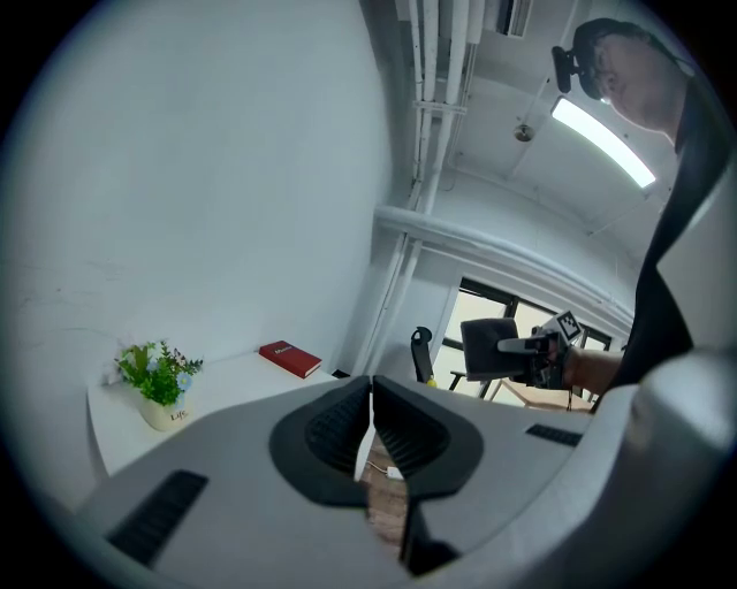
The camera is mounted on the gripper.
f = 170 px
1. Distance from camera to the spot at 465,298 minus distance to the spot at 275,181: what is it? Answer in a sentence.
Depth difference is 1.64 meters.
2. In terms of distance to the camera, which is greater: the spot at 363,194 or the spot at 298,246? Answer in a sentence.
The spot at 363,194 is the more distant one.
3. Is the spot at 229,253 or the spot at 413,275 the nearer one? Answer in a sentence.
That's the spot at 229,253.
4. For this image, determine the depth of the spot at 272,155. Tell me briefly.
Roughly 0.46 meters.
